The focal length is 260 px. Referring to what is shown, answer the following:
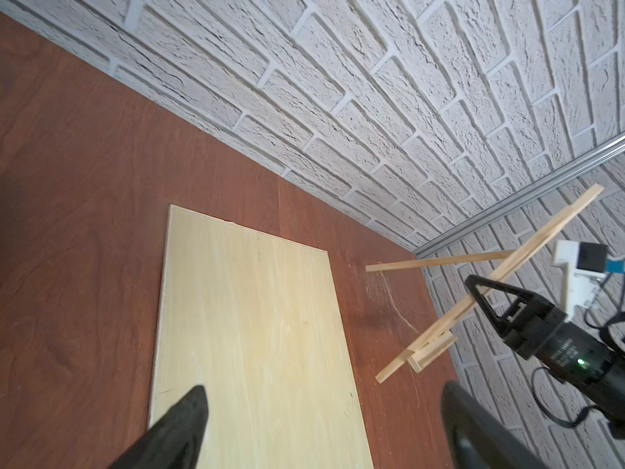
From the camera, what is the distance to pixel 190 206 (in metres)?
0.40

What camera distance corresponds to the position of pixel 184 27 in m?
0.39

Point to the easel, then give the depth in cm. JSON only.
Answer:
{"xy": [433, 350], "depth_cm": 41.7}

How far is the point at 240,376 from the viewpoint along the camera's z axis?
32.0 centimetres

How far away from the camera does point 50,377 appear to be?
22.5cm

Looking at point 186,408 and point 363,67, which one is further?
point 363,67

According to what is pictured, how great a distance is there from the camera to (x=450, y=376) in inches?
26.21

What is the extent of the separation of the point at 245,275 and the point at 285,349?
0.379ft

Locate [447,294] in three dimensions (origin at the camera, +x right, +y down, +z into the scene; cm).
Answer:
(44.0, 18.3, 82.7)

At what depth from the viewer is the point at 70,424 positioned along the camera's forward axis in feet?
0.72

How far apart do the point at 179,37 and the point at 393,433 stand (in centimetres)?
67.3

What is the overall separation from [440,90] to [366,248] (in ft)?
1.20

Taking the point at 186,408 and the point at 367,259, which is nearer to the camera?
the point at 186,408

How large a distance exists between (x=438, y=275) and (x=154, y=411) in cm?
84.1

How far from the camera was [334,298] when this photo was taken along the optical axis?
19.63 inches

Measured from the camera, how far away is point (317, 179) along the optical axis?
63.4cm

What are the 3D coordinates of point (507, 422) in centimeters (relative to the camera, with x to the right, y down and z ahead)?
(50.0, 45.0, 63.0)

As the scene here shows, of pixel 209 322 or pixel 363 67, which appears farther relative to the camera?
pixel 363 67
